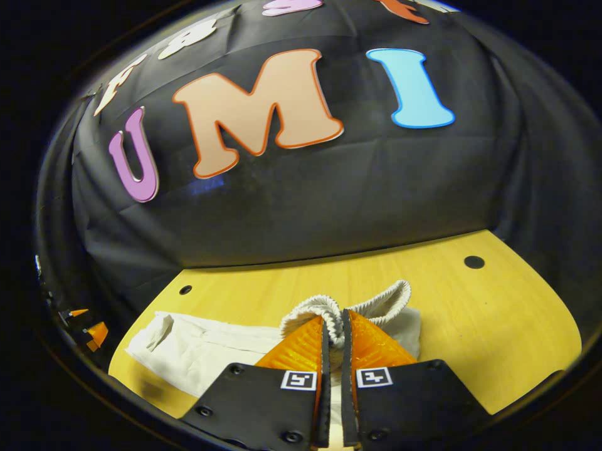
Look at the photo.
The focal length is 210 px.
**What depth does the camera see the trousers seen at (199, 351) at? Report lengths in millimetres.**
225 mm

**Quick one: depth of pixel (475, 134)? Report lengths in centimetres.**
33.3 cm

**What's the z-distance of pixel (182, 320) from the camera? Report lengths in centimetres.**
30.5 cm

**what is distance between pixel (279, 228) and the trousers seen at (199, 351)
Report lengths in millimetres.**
413 mm

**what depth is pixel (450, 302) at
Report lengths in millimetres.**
284 mm

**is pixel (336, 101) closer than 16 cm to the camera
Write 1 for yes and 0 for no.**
0

